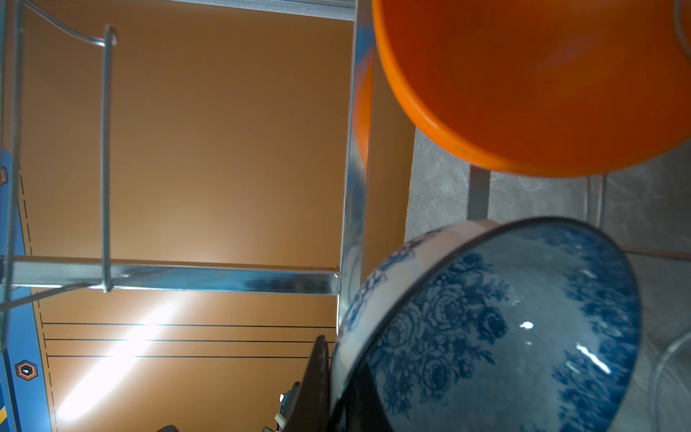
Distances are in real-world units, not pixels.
How far from the spot at pixel (x=597, y=61) is the spot at pixel (x=251, y=340)?

Approx. 637mm.

Let me know the depth of the spot at pixel (x=514, y=321).

Approx. 114mm.

Can you tell how far the spot at pixel (x=251, y=340) is from the camera?

Approx. 550mm.

I'm checking: the spot at pixel (x=162, y=196) further than 200mm from the camera? Answer yes or no.

Yes.

Please tell me the depth of the spot at pixel (x=126, y=389) as seen from the camera.

Approx. 547mm.

